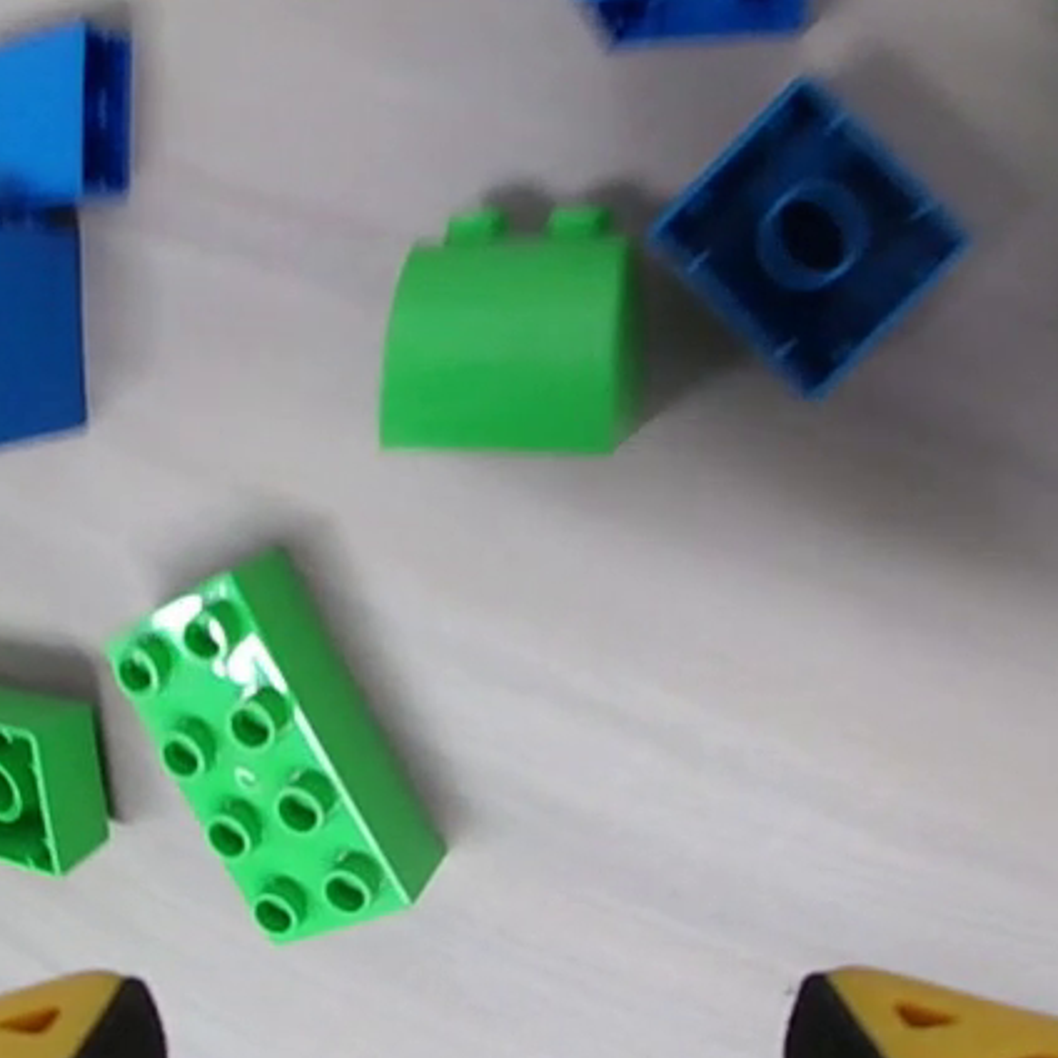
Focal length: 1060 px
<question>If this image were shown on a transparent display and viewed from its front, is the green studded plastic brick at pixel (245,699) to the left or right of the blue brick at pixel (807,235)?
[a] right
[b] left</question>
<answer>b</answer>
<question>If the arm must grab whichever item is horizontally nearer the right edge of the image, which does it take, the blue brick at pixel (807,235) or the green studded plastic brick at pixel (245,699)?
[a] the green studded plastic brick
[b] the blue brick</question>
<answer>b</answer>
